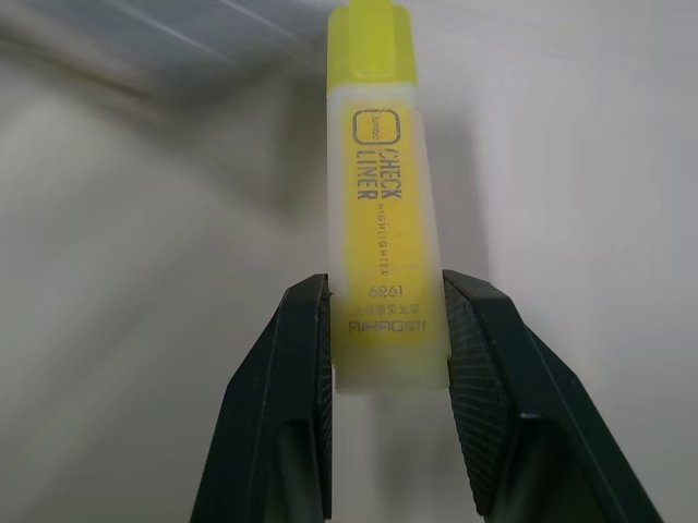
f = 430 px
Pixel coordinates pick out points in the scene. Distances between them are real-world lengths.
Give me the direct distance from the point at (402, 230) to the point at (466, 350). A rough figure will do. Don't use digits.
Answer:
thirty millimetres
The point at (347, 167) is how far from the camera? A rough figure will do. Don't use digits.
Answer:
ninety-nine millimetres
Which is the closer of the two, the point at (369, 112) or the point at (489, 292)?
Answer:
the point at (489, 292)
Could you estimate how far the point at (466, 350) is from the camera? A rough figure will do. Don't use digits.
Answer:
seventy-five millimetres
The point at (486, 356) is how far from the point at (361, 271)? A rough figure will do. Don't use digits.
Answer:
thirty-three millimetres
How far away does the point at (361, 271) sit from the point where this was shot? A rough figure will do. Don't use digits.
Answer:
ninety millimetres
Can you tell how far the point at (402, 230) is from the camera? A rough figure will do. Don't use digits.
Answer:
ninety-three millimetres
